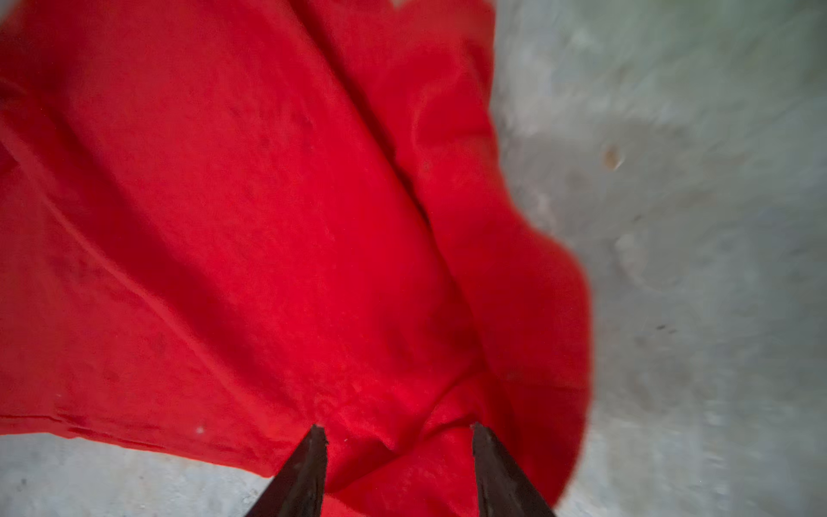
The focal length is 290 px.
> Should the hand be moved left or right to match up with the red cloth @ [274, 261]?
Left.
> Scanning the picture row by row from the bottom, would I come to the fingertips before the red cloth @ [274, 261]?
Yes.
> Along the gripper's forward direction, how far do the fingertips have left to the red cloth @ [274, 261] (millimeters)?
91 mm.
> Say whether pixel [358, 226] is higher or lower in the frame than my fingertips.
Higher.
